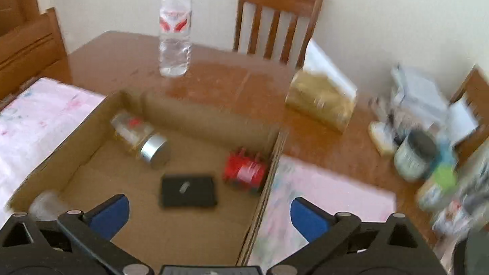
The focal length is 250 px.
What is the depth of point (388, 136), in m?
0.414
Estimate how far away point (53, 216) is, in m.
0.221
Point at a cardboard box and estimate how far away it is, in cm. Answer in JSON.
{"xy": [90, 167], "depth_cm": 32.2}
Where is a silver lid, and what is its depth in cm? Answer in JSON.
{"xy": [154, 151], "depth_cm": 30.6}
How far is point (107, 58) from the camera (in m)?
0.569
